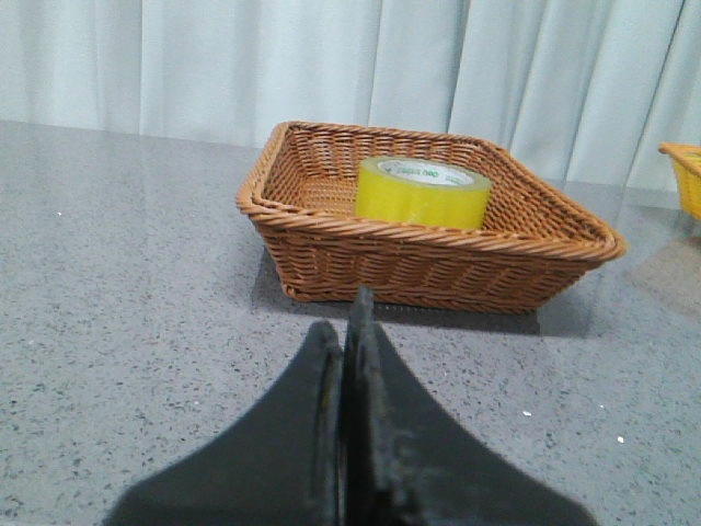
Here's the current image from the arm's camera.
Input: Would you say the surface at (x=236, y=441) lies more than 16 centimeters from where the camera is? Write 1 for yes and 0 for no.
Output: 0
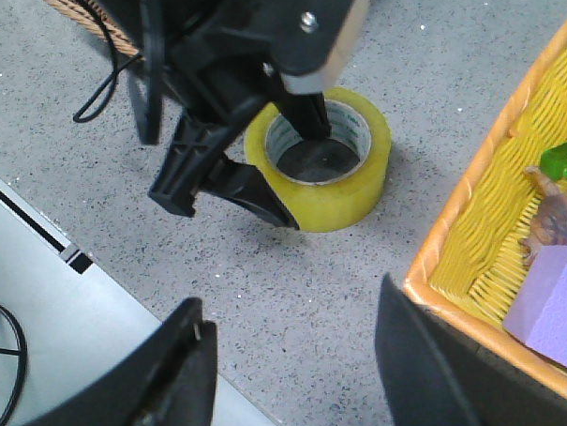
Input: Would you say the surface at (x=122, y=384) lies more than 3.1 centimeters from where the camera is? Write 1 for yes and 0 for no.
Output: 1
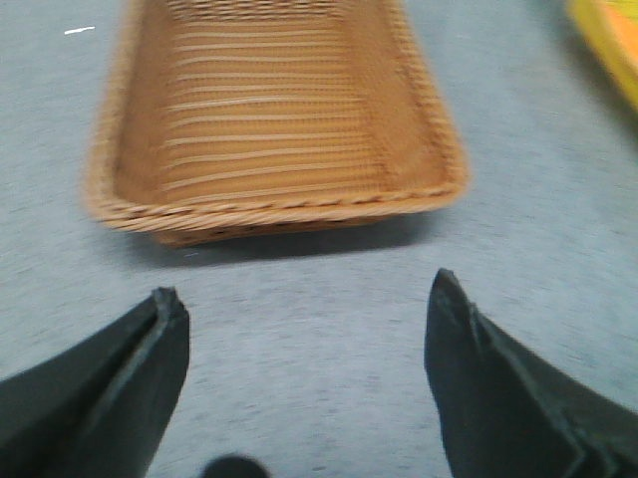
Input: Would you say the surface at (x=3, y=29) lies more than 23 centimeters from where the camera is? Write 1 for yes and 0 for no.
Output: 1
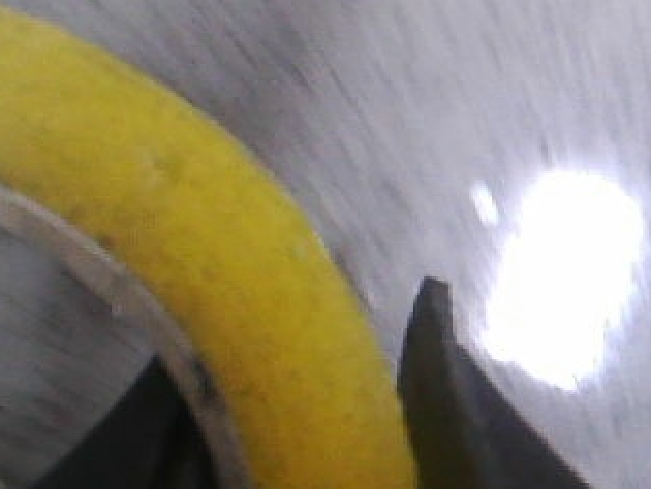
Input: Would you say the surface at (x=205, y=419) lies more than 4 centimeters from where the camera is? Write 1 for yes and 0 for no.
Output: 1
